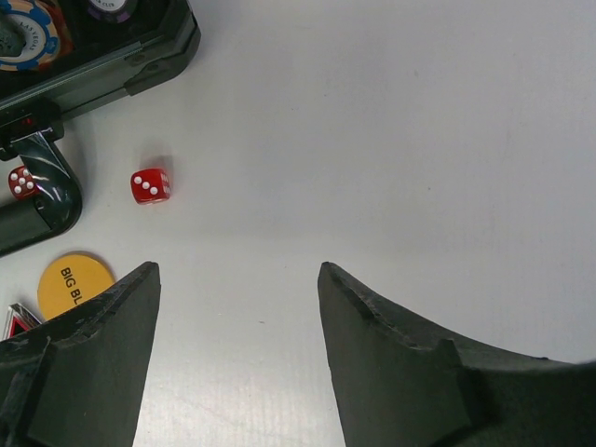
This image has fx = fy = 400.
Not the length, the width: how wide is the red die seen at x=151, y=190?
0.8 in.
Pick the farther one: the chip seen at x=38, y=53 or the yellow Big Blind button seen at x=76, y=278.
The yellow Big Blind button.
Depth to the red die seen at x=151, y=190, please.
8.6 in.
